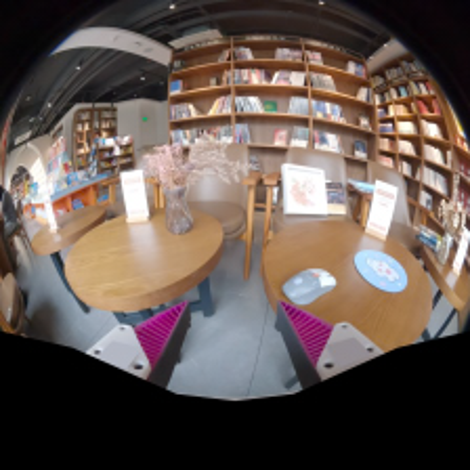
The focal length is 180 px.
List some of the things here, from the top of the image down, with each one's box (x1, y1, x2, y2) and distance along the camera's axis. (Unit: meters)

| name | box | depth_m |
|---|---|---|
| dried pink flower bouquet | [143, 136, 248, 189] | 0.452 |
| beige chair | [187, 143, 260, 279] | 1.179 |
| beige chair | [262, 147, 350, 252] | 1.068 |
| white sign card | [281, 164, 327, 214] | 0.996 |
| white sign card | [120, 170, 149, 222] | 0.615 |
| white sign card | [365, 180, 399, 239] | 0.523 |
| dark book | [325, 183, 346, 214] | 1.040 |
| glass vase | [164, 187, 193, 235] | 0.568 |
| round blue mouse pad | [355, 250, 407, 292] | 0.389 |
| computer mouse | [283, 269, 336, 304] | 0.323 |

